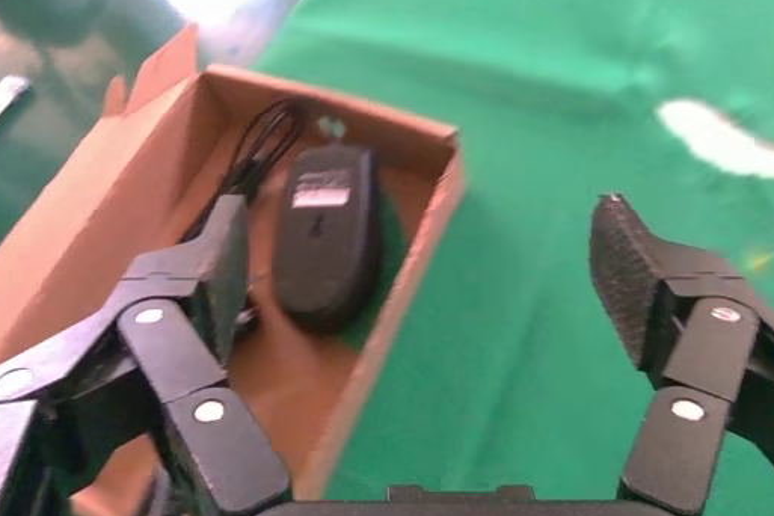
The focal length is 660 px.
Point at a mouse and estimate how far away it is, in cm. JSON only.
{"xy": [326, 231], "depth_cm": 34.0}
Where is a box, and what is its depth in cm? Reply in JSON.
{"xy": [74, 231], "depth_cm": 37.5}
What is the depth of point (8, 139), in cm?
49.6
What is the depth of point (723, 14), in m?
0.425
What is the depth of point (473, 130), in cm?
41.6
